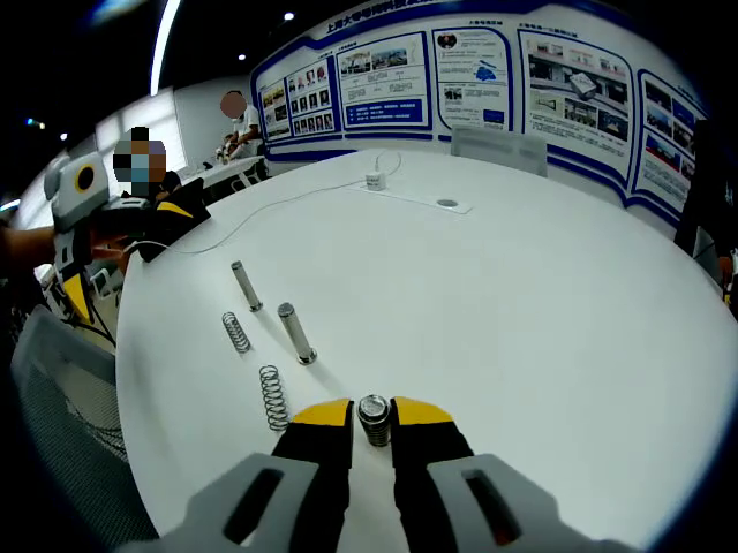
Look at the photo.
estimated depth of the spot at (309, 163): 332.4 cm.
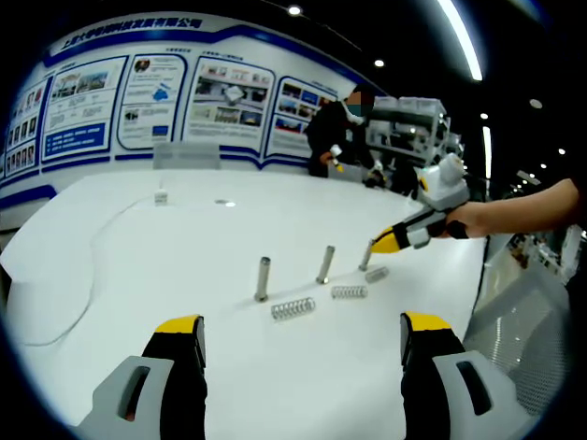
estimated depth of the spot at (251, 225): 42.7 cm.
